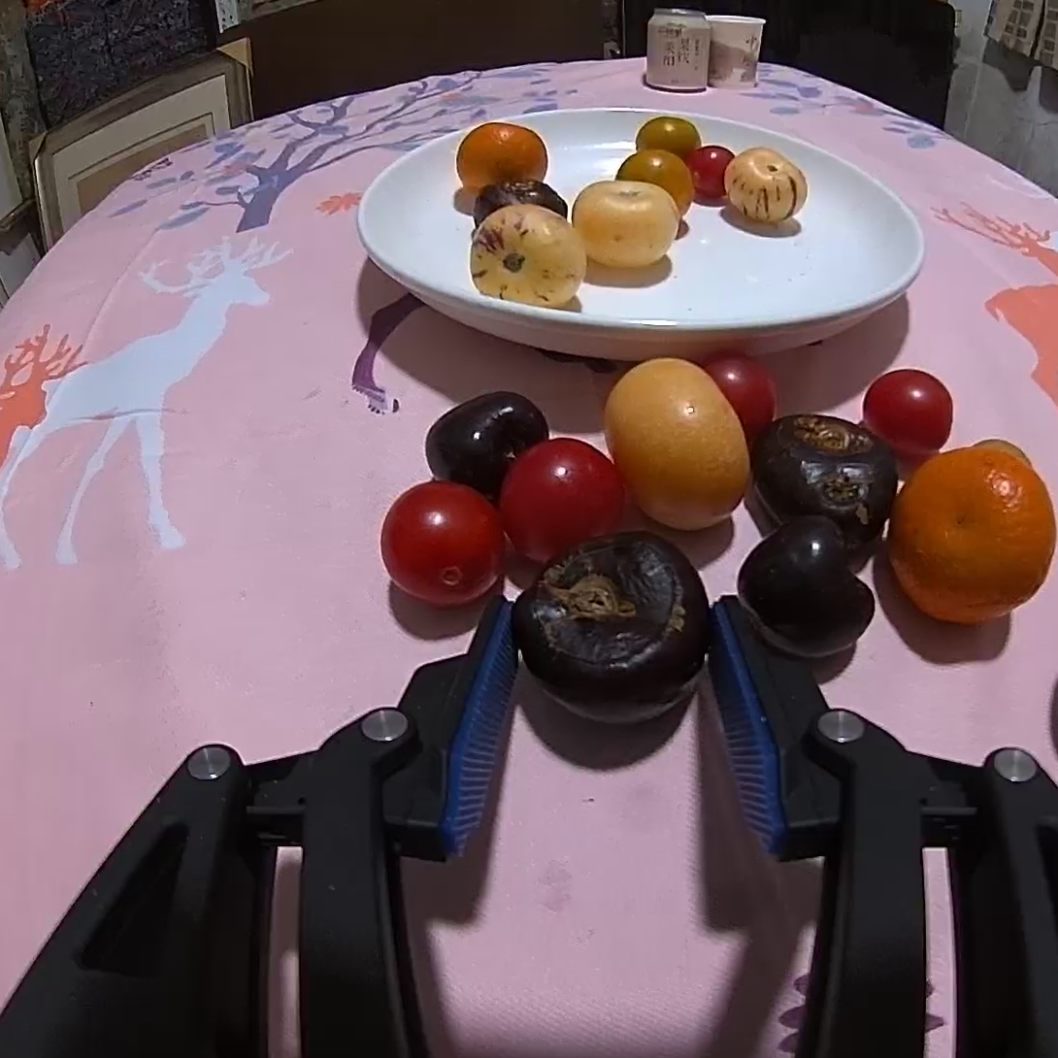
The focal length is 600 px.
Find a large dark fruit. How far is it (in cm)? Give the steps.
Location: (611, 631)
Edge pixels: (531, 673), (704, 587)
Size in the image = sqrt((704 - 531)^2 + (673 - 587)^2) = 193 px
Real size ≈ 3.9 cm
Distance = focal length * real size / size in the image = 600 * 3.9 / 193 = 12.1 cm
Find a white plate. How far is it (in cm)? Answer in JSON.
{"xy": [735, 289], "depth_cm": 23.5}
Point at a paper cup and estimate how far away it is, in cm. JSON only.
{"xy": [735, 35], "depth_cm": 50.4}
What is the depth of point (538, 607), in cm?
11.7
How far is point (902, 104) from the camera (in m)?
1.347
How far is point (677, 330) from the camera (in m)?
0.166
